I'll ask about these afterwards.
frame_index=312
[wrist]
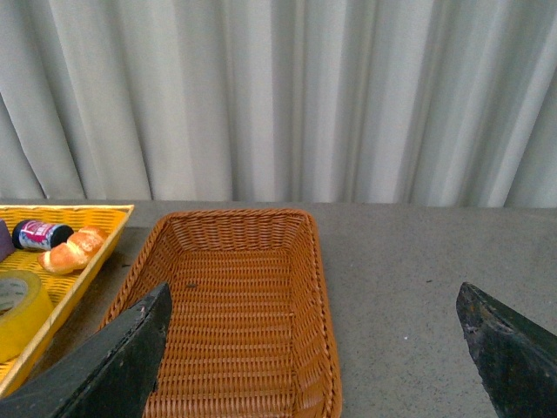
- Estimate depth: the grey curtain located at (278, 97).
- 633 mm
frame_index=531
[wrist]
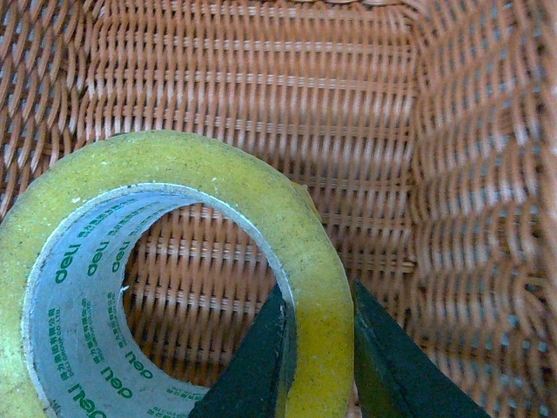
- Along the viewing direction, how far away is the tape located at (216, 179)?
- 89 mm
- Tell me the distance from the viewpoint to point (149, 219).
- 135 mm
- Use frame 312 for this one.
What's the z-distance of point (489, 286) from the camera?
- 503 mm
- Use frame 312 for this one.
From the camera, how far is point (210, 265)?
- 526 mm
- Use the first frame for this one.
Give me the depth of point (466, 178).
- 710 mm
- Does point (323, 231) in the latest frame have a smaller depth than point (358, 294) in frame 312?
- yes
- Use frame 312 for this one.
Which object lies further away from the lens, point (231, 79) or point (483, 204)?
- point (483, 204)
